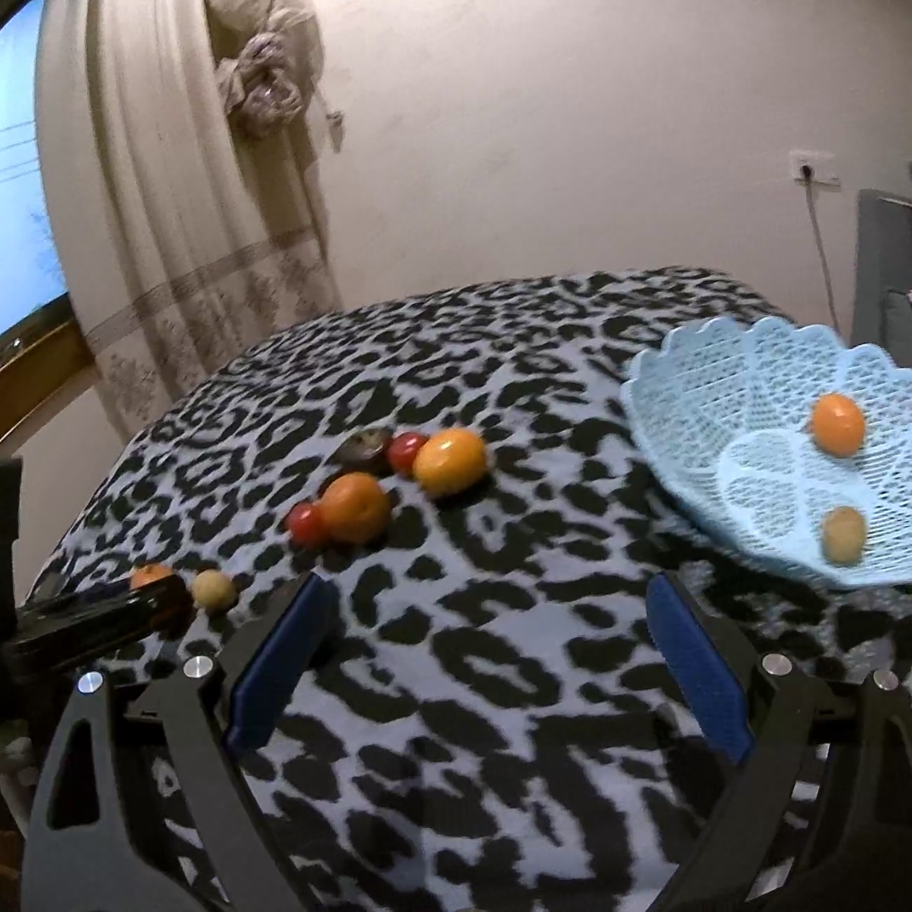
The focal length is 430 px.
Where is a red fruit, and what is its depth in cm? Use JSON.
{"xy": [404, 447], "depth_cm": 27.0}
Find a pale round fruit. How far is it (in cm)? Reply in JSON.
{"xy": [213, 590], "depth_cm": 20.5}
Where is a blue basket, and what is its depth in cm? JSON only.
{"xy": [720, 407], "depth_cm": 24.7}
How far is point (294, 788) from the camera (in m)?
0.12
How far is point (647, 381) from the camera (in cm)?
22.5
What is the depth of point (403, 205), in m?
1.10
